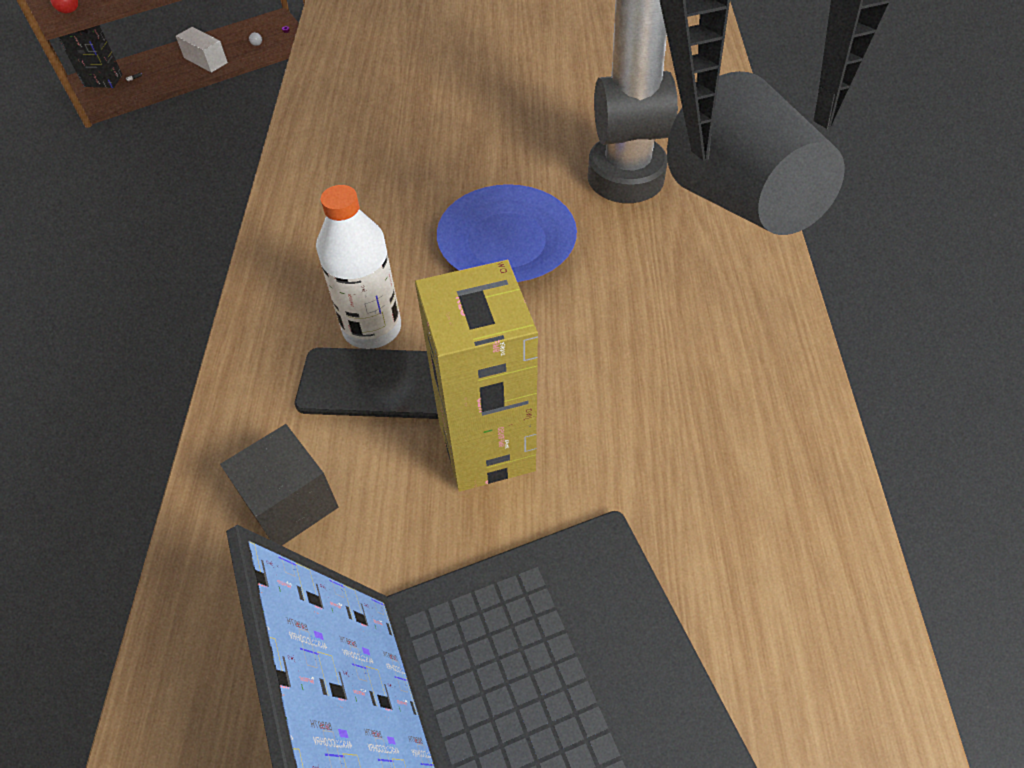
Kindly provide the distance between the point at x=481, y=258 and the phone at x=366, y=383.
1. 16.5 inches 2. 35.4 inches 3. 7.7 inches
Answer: 3
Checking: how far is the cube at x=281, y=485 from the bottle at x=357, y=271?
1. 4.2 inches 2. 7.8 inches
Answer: 2
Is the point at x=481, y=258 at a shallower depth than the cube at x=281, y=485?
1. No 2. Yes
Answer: 1
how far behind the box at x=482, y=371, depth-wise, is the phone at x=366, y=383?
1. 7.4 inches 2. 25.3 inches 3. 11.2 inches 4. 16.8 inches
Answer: 1
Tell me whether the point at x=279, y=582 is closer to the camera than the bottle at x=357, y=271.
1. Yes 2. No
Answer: 1
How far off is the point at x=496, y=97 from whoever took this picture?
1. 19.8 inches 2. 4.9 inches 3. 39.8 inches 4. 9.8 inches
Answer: 3
